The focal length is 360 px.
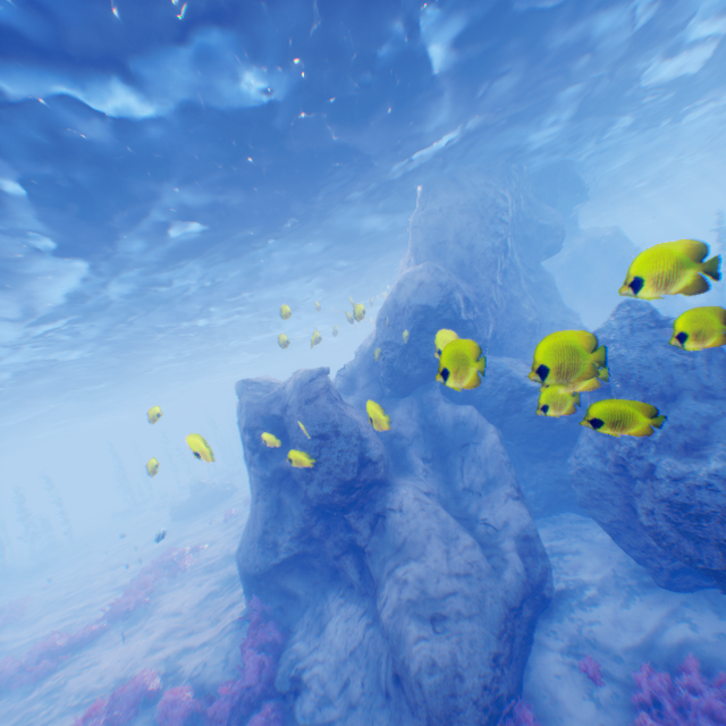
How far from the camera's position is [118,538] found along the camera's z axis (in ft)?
98.1

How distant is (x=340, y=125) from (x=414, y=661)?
13095 mm

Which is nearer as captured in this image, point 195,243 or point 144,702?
point 144,702

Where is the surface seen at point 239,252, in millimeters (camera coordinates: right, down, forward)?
(-5494, -4937, 16203)

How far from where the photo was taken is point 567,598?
8.66 meters

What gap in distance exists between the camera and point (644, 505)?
688cm

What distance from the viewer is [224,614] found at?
11.6 m

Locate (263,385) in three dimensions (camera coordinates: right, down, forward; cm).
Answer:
(-314, 70, 1148)

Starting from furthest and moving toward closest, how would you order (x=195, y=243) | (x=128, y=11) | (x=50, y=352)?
1. (x=50, y=352)
2. (x=195, y=243)
3. (x=128, y=11)

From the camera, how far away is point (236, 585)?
13219 mm

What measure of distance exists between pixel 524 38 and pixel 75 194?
12624 millimetres

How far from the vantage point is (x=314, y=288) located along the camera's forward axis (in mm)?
26469

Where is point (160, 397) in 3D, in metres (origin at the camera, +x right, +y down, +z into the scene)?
(-29.95, 5.12, 53.69)

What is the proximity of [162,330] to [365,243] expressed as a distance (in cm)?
1396

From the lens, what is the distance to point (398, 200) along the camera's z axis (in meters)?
16.9

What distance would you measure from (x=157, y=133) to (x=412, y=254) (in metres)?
10.5

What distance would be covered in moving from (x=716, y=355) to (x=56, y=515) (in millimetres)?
105682

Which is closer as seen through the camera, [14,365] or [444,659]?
[444,659]

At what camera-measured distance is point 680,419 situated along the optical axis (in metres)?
7.44

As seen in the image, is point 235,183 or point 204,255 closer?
point 235,183

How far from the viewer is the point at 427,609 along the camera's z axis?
24.0 ft

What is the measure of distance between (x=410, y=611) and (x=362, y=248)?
18726mm

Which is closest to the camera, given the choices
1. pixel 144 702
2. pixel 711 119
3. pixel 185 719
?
pixel 185 719
